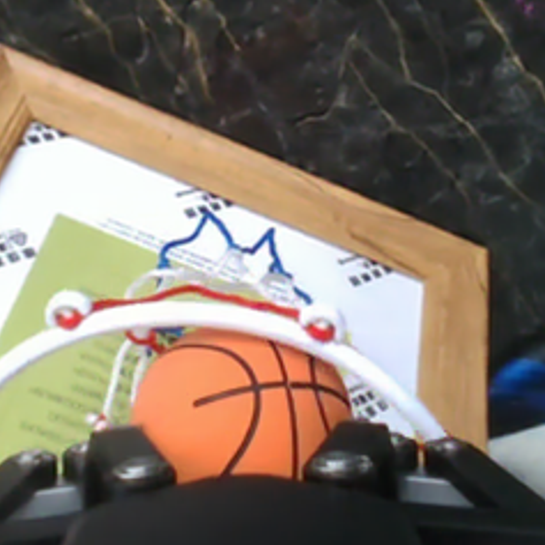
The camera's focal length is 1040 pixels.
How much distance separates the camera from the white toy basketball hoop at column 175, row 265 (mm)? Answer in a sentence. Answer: The depth of the white toy basketball hoop at column 175, row 265 is 459 mm.
